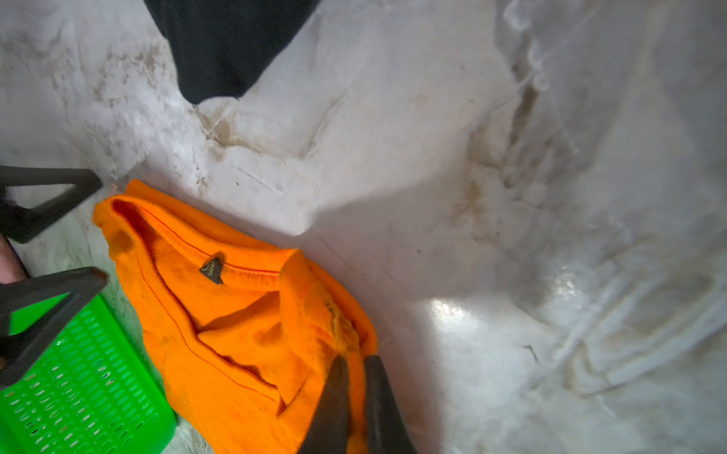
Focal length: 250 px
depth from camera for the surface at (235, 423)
18.4 cm
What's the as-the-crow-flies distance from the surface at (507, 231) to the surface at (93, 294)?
23.4 cm
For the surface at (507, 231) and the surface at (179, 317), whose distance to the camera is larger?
the surface at (179, 317)
